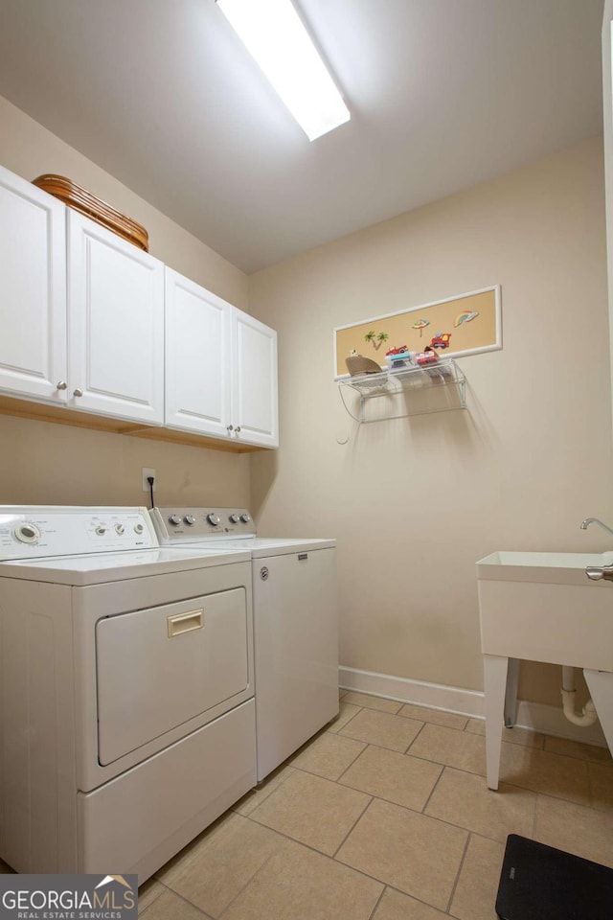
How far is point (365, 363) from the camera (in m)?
2.355
